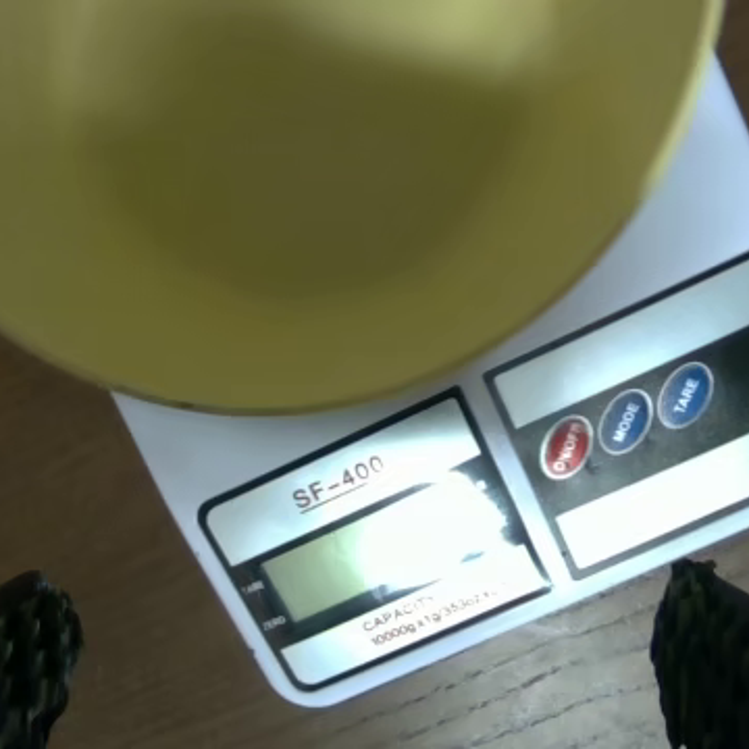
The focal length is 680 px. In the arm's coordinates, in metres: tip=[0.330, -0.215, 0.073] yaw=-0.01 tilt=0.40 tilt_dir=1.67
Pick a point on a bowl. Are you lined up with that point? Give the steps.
Bowl: at (261, 188)
Spot straight below the gripper: (377, 506)
Offset right in the picture ≈ -0.024 m
Offset up in the picture ≈ 0.068 m
Picture right, in the arm's axes = (cos(yaw), sin(yaw)) = (cos(-0.01), sin(-0.01)) = (1.000, -0.010)
Picture up, in the arm's axes = (-sin(yaw), cos(yaw)) = (0.010, 1.000)
Move = offset right × picture right + offset up × picture up = -0.024 × (1.000, -0.010) + 0.068 × (0.010, 1.000) = (-0.023, 0.068) m
New position = tip + move = (0.330, -0.215) + (-0.023, 0.068) = (0.307, -0.147) m
Length of the move = √((-0.023)² + 0.068²) = 0.072 m
Lined up (within 0.02 m)? 0.072 ≥ 0.02, so no
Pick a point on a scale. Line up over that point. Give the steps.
Scale: at (714, 229)
Spot straight below the gripper: (377, 506)
Offset right in the picture ≈ 0.072 m
Offset up in the picture ≈ 0.063 m
Picture right, in the arm's axes = (cos(yaw), sin(yaw)) = (cos(-0.01), sin(-0.01)) = (1.000, -0.010)
Picture up, in the arm's axes = (-sin(yaw), cos(yaw)) = (0.010, 1.000)
Move = offset right × picture right + offset up × picture up = 0.072 × (1.000, -0.010) + 0.063 × (0.010, 1.000) = (0.073, 0.062) m
New position = tip + move = (0.330, -0.215) + (0.073, 0.062) = (0.403, -0.153) m
Length of the move = √(0.073² + 0.062²) = 0.096 m
Lined up before the move (within 0.02 m)? 0.096 ≥ 0.02, so no
